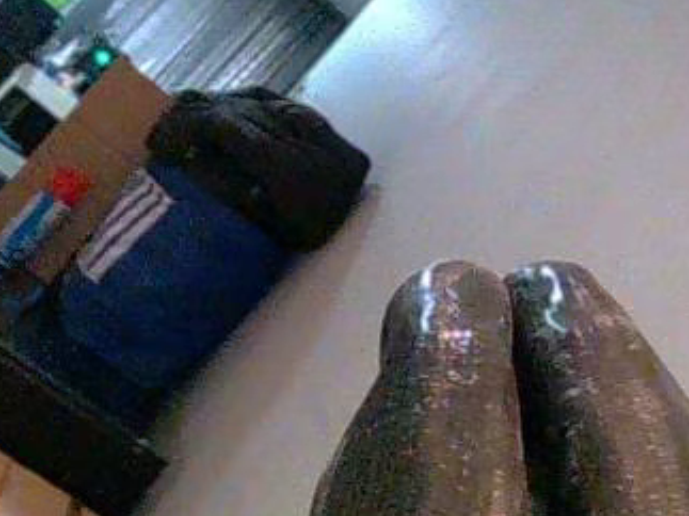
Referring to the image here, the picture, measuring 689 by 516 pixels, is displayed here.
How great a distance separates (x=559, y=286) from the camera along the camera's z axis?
85 millimetres

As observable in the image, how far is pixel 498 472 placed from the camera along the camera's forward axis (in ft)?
0.199

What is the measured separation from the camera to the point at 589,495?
6.1cm

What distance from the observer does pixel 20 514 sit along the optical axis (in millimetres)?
938

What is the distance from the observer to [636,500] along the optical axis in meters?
0.059

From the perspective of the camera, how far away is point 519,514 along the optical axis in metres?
0.059

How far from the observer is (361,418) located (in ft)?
0.228

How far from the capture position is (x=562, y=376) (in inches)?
2.83

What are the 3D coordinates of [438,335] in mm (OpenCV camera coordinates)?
(8, 7, 74)

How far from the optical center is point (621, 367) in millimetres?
70

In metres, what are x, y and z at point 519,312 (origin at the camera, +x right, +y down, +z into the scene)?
(0.018, 0.005, 0.085)

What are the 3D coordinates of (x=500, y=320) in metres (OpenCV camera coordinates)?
(0.015, 0.006, 0.079)
